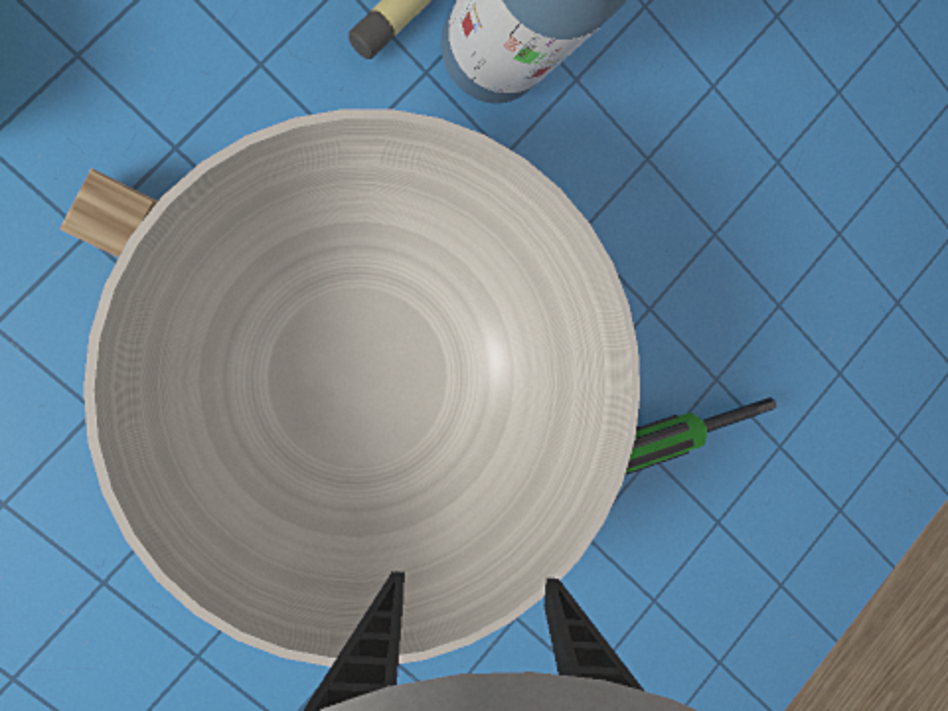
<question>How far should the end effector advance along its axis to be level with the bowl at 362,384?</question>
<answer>17.4 cm</answer>
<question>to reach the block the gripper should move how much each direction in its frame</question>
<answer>12.9 cm to the left, 5.8 cm up and 14.7 cm forward</answer>
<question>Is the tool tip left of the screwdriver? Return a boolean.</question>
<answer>true</answer>
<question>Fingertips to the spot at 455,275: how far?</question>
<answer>18.7 cm</answer>
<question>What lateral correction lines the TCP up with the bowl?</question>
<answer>4.0 cm to the left</answer>
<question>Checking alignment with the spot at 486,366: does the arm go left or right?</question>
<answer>right</answer>
